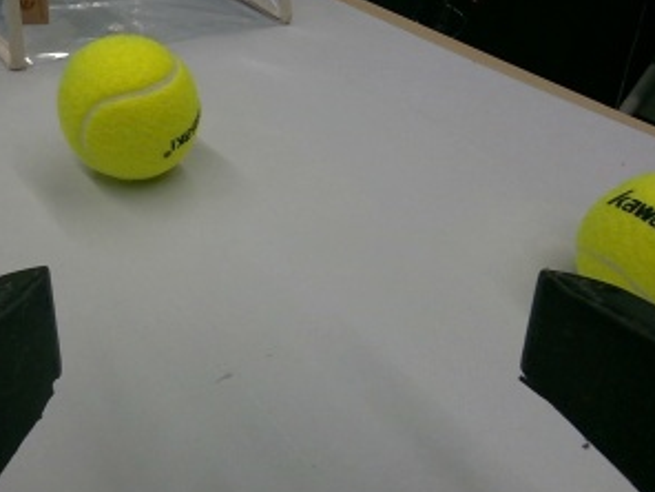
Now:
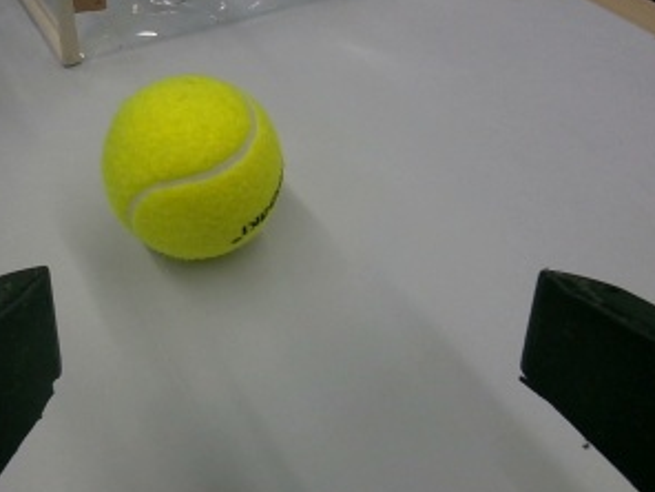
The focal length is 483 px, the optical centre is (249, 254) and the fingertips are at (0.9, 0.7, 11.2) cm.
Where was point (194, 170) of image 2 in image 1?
[133, 87]
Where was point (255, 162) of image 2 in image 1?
[178, 89]
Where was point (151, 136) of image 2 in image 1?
[99, 66]
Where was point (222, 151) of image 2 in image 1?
[153, 76]
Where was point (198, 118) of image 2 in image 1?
[134, 53]
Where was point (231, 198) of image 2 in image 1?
[161, 111]
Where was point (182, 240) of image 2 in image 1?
[125, 148]
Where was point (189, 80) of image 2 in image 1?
[126, 35]
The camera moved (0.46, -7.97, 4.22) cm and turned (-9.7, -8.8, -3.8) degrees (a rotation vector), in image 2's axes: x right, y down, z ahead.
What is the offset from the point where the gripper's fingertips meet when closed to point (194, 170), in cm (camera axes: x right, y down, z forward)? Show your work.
In image 1: (133, 87)
Lens distortion: small
With the camera's turn undone = (133, 87) rotated by (9.7, 8.8, 3.8) degrees = (218, -11)
Shift in y = -11 - 170 = -181 px
Pixels from centre = -11 - 254 = -265 px
Depth = (focal length * move down - pixels from centre * move ahead) / shift = (483 * (-7.97) - (-265) * 4.22) / (-181) = (-3849.51 - (-1118.3)) / (-181) = -2731.21 / (-181) = 15.1 cm
Right of the camera = (x - centre x) * depth / focal length = (194 - 249) * 15.1 / 483 = -1.7 cm
Down from the camera = (y - centre y) * depth / focal length = (170 - 254) * 15.1 / 483 = -2.6 cm
Offset = (right, down, depth) - fingertips = (-1.7, -2.6, 15.1) - (0.9, 0.7, 11.2) = (-2.6, -3.3, 3.9) cm
Between the fingers? no
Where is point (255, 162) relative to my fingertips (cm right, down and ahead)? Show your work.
In image 1: (178, 89)
Lens distortion: small
With the camera's turn undone = (178, 89) rotated by (9.7, 8.8, 3.8) degrees = (265, -9)
Shift in y = -9 - 162 = -171 px
Pixels from centre = -9 - 254 = -263 px
Depth = (focal length * move down - pixels from centre * move ahead) / shift = (483 * (-7.97) - (-263) * 4.22) / (-171) = (-3849.51 - (-1109.86)) / (-171) = -2739.65 / (-171) = 16.0 cm
Right of the camera = (x - centre x) * depth / focal length = (255 - 249) * 16.0 / 483 = 0.2 cm
Down from the camera = (y - centre y) * depth / focal length = (162 - 254) * 16.0 / 483 = -3.0 cm
Offset = (right, down, depth) - fingertips = (0.2, -3.0, 16.0) - (0.9, 0.7, 11.2) = (-0.7, -3.7, 4.8) cm
Between the fingers? no
